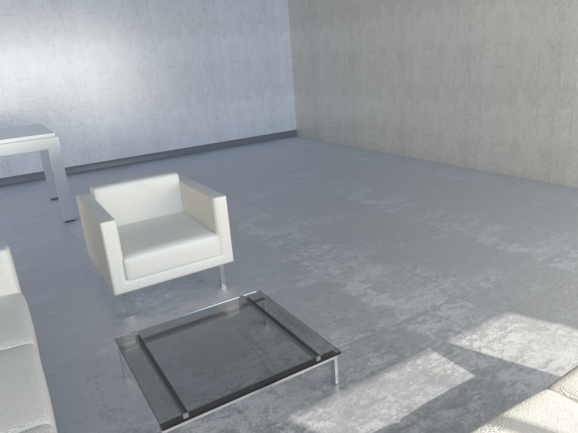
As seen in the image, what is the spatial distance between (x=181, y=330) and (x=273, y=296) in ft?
2.60

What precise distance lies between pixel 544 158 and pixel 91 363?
4.40 m

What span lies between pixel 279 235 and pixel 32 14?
4.71 meters

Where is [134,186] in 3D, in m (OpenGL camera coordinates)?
(-1.03, 0.20, -3.33)

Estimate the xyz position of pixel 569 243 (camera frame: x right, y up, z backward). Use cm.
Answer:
(193, -19, -345)

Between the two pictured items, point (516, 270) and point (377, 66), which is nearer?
point (516, 270)

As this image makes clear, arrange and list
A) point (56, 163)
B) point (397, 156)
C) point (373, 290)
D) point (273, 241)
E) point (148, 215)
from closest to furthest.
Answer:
1. point (373, 290)
2. point (148, 215)
3. point (273, 241)
4. point (56, 163)
5. point (397, 156)

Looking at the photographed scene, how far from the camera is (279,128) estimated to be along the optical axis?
8502 mm

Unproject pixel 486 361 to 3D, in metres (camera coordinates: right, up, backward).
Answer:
(0.90, -0.66, -2.27)

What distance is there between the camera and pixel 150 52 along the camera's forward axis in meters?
7.13

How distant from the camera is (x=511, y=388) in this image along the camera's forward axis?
2080 mm

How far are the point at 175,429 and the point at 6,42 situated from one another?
6024mm

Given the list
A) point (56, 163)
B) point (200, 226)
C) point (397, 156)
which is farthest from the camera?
point (397, 156)

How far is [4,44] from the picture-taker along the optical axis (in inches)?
245

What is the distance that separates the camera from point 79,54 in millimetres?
6669

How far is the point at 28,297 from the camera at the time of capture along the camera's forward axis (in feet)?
10.7

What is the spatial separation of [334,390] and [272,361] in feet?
1.04

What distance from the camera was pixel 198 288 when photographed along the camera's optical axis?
3.21 metres

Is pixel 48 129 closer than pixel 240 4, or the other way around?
pixel 48 129

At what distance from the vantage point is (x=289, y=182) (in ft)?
18.6

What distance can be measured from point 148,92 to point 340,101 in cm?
280

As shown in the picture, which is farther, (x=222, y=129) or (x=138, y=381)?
(x=222, y=129)

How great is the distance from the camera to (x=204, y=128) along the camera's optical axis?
7.81 m
